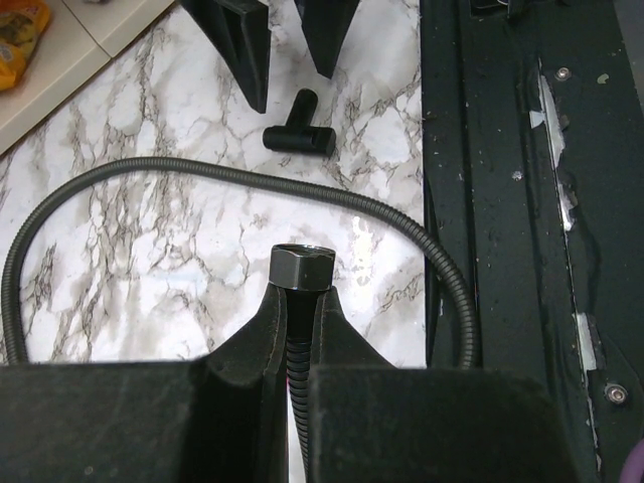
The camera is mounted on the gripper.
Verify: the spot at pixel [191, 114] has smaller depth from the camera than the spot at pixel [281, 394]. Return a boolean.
False
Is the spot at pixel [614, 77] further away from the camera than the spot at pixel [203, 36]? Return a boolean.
False
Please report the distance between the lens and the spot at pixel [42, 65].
0.481 metres
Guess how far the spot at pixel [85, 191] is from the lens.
0.426 metres
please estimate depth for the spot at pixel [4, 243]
0.434 metres
